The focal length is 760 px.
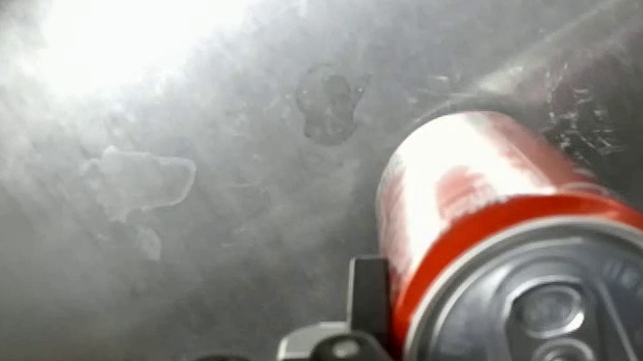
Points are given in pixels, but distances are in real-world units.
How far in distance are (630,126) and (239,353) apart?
0.451 feet

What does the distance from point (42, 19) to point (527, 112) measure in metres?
0.14

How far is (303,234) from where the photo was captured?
0.23 m

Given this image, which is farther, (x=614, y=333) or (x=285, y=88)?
(x=285, y=88)

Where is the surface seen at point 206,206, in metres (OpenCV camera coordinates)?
(-0.035, 0.008, 0.235)

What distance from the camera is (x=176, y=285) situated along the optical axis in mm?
240

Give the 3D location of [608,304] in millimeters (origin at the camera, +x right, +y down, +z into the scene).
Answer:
(51, 22, 131)

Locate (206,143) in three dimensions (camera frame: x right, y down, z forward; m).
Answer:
(-0.034, -0.011, 0.231)

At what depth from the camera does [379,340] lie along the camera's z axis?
0.13m

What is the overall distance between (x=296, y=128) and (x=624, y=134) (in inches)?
3.73

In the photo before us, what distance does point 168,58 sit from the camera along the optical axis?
0.23 m

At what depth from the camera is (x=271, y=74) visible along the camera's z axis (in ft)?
0.74

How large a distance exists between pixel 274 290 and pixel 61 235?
6.6cm

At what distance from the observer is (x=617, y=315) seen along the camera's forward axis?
5.17 inches

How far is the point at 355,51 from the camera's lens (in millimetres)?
220

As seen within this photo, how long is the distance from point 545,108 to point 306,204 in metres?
0.07

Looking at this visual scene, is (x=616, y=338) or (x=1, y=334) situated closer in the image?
(x=616, y=338)

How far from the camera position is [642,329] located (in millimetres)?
131

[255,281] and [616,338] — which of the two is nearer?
[616,338]

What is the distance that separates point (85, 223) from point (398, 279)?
0.13 metres

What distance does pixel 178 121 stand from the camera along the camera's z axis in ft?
0.76
